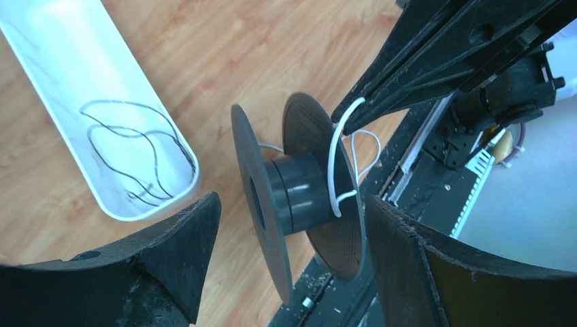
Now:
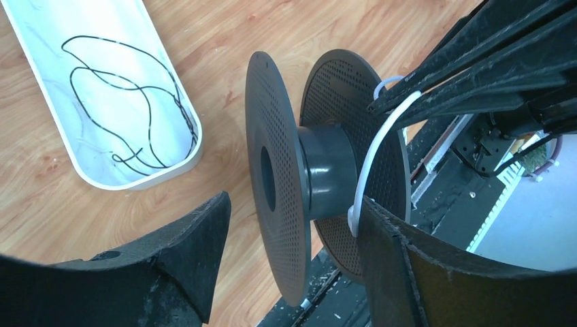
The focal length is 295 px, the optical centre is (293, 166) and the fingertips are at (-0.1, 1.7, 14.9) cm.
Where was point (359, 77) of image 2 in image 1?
[317, 117]
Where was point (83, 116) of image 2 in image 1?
[100, 164]
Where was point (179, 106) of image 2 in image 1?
[179, 144]
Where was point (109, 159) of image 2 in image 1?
[125, 196]
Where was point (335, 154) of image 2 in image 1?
[310, 175]
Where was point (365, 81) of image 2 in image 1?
[321, 121]
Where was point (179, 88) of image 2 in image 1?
[176, 131]
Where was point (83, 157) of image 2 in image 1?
[105, 196]
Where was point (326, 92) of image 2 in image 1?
[298, 125]
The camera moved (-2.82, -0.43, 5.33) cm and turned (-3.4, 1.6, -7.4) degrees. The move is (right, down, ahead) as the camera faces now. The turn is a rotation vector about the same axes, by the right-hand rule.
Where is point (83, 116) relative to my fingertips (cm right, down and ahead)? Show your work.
In image 1: (100, 164)
Lens distortion: small
Without the rotation = (100, 164) rotated by (3.4, -1.6, 7.4) degrees = (90, 120)
Parallax in x = 90 - 83 = 7 px, too small to triangulate
Estimated depth ~ 28.8 cm
Right of the camera ~ -20.8 cm
Down from the camera ~ -4.9 cm
From the fingertips = (right, down, depth) - fingertips = (-20.8, -4.9, 28.8) - (-0.1, 1.7, 14.9) = (-20.7, -6.6, 13.9) cm
Between the fingers? no
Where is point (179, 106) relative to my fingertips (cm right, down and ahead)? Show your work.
In image 1: (179, 144)
Lens distortion: small
Without the rotation = (179, 144) rotated by (3.4, -1.6, 7.4) degrees = (174, 111)
Parallax in x = 174 - 179 = -5 px, too small to triangulate
Estimated depth ~ 32.5 cm
Right of the camera = (x - centre x) * depth / focal length = (179 - 293) * 32.5 / 295 = -12.6 cm
Down from the camera = (y - centre y) * depth / focal length = (106 - 166) * 32.5 / 295 = -6.6 cm
From the fingertips = (right, down, depth) - fingertips = (-12.6, -6.6, 32.5) - (-0.1, 1.7, 14.9) = (-12.5, -8.3, 17.6) cm
Between the fingers? no
